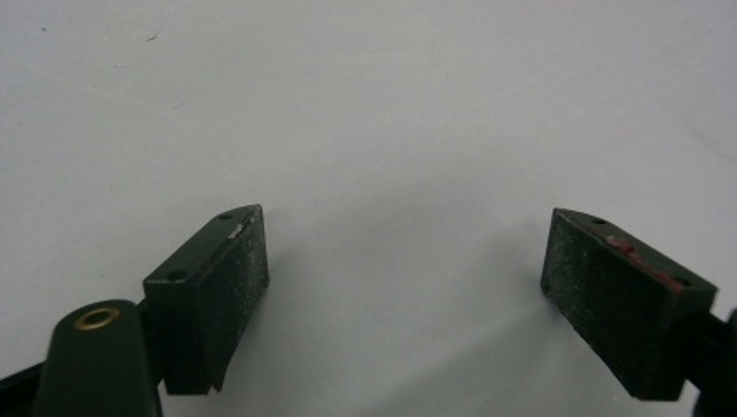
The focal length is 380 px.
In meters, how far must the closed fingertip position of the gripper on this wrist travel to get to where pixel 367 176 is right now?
0.023

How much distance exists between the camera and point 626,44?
0.510ft

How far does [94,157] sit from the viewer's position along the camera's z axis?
12.8 centimetres

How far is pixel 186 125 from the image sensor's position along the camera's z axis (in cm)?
13.4

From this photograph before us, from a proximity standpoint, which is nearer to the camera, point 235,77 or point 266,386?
point 266,386

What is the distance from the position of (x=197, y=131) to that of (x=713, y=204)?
0.570 ft

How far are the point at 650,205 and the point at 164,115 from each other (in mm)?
169

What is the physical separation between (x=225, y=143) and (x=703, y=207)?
15.8cm

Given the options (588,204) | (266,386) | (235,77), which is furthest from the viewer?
(235,77)

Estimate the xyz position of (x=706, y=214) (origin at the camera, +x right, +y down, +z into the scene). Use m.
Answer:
(0.107, 0.002, 0.118)

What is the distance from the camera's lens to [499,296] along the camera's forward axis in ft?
0.348

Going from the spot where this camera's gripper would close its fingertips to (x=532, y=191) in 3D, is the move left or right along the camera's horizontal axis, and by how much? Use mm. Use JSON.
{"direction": "right", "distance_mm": 43}

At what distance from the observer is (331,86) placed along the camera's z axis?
14.3 centimetres

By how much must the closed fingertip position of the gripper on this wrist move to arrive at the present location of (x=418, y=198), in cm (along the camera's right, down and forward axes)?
(0.6, -1.1, 0.7)

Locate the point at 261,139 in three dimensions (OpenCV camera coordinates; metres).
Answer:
(-0.037, -0.024, 0.131)

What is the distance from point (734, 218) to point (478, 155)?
8.1 cm

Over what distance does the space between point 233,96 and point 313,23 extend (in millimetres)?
50

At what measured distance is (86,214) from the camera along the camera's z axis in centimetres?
11.8

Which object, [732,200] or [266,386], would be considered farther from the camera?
[732,200]

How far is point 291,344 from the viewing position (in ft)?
0.328

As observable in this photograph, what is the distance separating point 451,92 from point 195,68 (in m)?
0.100

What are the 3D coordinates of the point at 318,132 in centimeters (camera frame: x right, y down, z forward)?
(-1.7, -2.7, 13.3)

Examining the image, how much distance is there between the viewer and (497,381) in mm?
96

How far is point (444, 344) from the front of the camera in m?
0.100

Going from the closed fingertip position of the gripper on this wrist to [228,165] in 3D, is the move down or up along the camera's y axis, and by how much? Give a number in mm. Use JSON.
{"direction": "up", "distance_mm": 22}

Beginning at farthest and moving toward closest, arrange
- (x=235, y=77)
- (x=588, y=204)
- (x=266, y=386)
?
(x=235, y=77) > (x=588, y=204) > (x=266, y=386)

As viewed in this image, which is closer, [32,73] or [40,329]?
[40,329]
